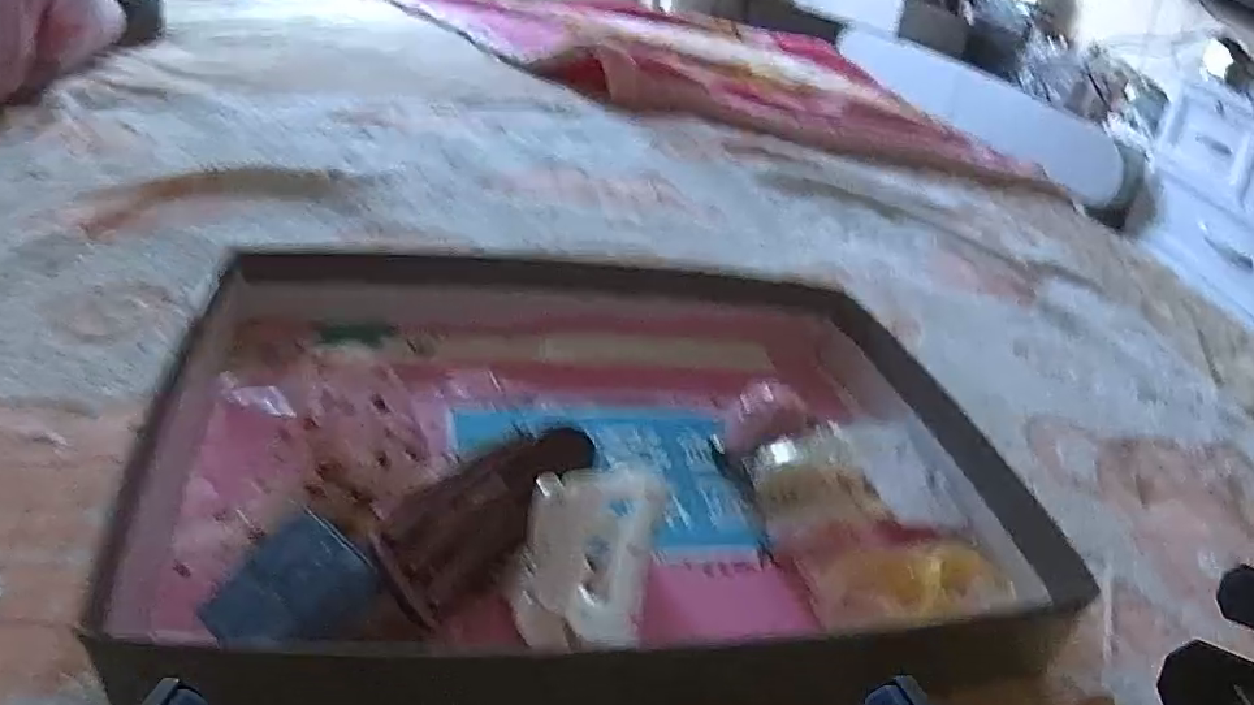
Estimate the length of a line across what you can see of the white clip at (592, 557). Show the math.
Physical size ≈ 3.4 cm
Edges: (527, 543), (648, 569)
Size in the image = √((648 - 527)² + (569 - 543)²) = 124 px
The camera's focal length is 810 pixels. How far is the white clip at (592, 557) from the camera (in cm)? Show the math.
Distance from the camera = focal length · physical size / size in the image = 810 · 3.4 / 124 = 22.2 cm
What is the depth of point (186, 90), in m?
0.678
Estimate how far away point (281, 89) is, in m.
0.709
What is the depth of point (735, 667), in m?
0.190
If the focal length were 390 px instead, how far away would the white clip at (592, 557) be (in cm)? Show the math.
Distance from the camera = focal length · physical size / size in the image = 390 · 3.4 / 124 = 10.7 cm
